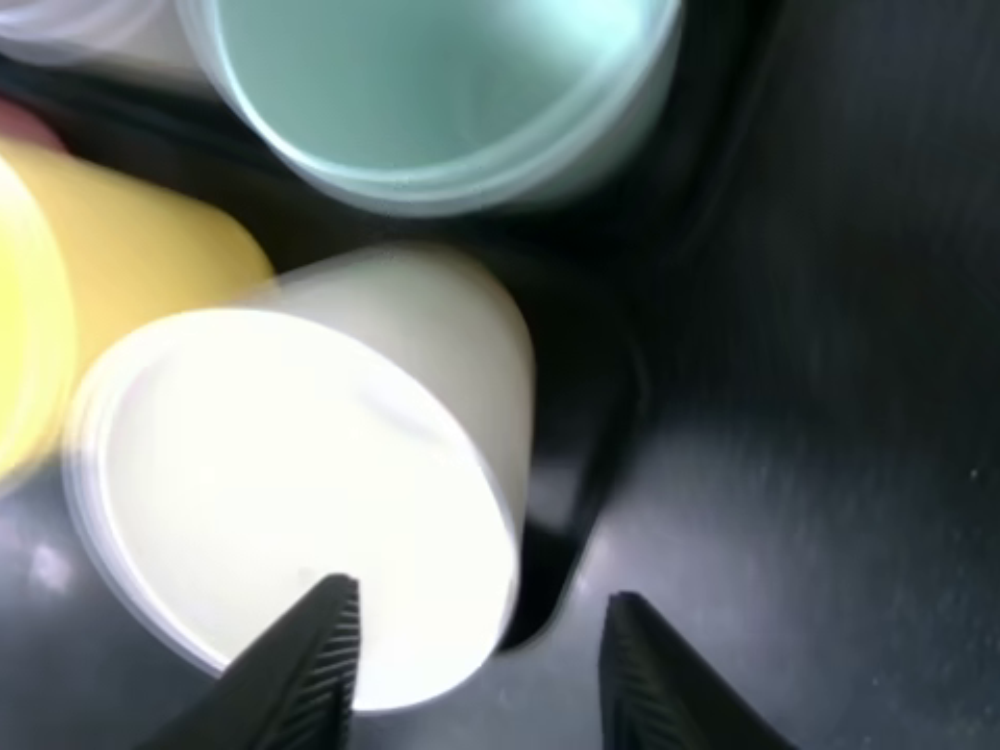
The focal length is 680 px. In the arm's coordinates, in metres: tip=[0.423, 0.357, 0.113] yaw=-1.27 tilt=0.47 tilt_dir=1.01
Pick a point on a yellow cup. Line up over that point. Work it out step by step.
Yellow cup: at (38, 292)
Going straight down, the gripper lands at: (592, 465)
Offset right in the image ~ -0.091 m
Offset up in the image ~ 0.045 m
Image right, in the arm's axes = (cos(yaw), sin(yaw)) = (cos(-1.27), sin(-1.27)) = (0.296, -0.955)
Image up, in the arm's axes = (-sin(yaw), cos(yaw)) = (0.955, 0.296)
Move = offset right * image right + offset up * image up = -0.091 * (0.296, -0.955) + 0.045 * (0.955, 0.296) = (0.016, 0.100) m
New position = tip + move = (0.423, 0.357) + (0.016, 0.100) = (0.439, 0.457) m
Distance to move = sqrt(0.016**2 + 0.100**2) = 0.101 m
Lined up already (within 0.02 m)? 0.101 >= 0.02, so no
